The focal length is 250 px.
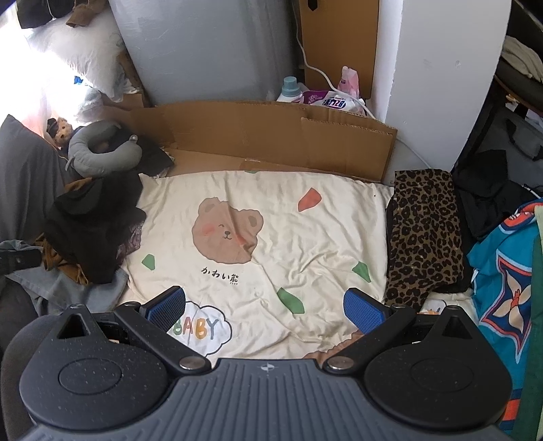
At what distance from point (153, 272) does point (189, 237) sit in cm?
14.2

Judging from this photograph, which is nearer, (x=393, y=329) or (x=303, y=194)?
(x=393, y=329)

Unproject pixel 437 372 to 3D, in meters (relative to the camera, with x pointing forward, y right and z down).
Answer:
(0.045, 0.042, 0.036)

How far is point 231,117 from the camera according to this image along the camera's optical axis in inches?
27.07

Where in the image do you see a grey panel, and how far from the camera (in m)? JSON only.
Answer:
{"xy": [204, 51], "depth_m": 0.536}

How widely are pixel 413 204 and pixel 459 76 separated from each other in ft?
1.09

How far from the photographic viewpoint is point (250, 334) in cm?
51.2

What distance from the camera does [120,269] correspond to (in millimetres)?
626

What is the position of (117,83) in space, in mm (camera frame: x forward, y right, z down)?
(610, -500, -478)

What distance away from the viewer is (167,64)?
59.0 cm

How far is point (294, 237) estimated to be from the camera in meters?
0.63

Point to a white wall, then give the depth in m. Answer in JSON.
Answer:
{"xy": [441, 68], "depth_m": 0.346}

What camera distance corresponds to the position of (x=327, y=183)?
69.3 cm

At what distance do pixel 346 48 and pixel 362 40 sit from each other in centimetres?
6.7

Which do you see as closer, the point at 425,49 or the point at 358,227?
the point at 425,49

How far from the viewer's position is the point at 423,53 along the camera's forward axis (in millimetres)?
338

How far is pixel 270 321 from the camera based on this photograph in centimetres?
52.4

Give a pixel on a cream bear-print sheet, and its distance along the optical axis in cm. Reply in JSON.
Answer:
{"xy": [305, 237], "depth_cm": 62.4}

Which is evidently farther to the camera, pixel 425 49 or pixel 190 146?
pixel 190 146

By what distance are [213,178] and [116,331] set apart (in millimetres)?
727
